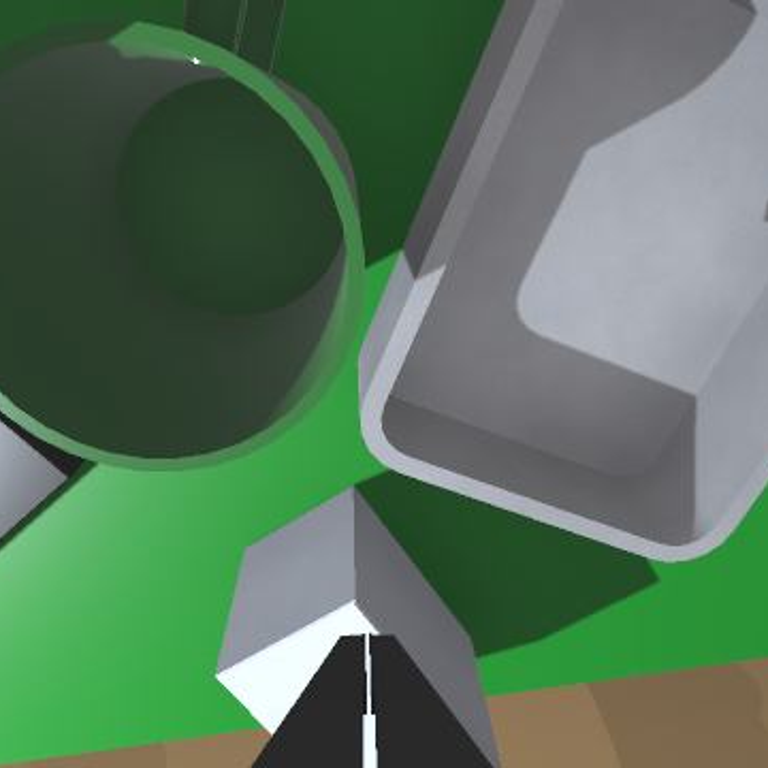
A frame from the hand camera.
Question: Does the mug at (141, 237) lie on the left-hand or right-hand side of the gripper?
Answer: left

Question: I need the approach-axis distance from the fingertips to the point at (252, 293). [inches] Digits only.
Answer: 5

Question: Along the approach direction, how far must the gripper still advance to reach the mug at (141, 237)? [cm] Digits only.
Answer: 12

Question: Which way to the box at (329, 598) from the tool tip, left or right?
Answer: left

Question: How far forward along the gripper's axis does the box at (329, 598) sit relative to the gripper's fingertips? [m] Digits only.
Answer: 0.06

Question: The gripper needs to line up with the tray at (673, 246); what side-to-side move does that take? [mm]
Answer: right 104

